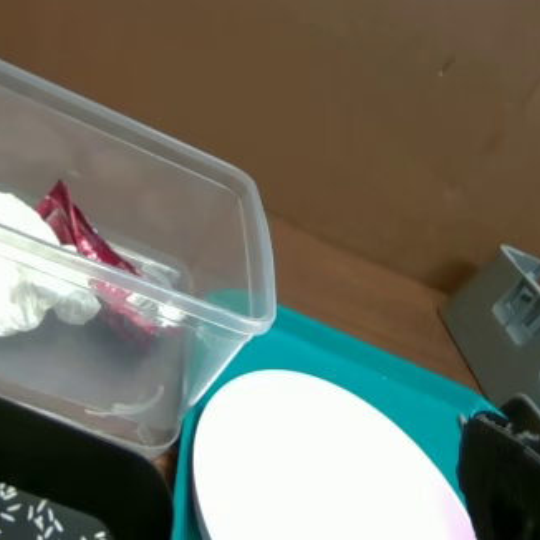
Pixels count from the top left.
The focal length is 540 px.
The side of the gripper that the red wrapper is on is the left.
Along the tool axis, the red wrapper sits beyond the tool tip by one hundred thirty-seven millimetres.
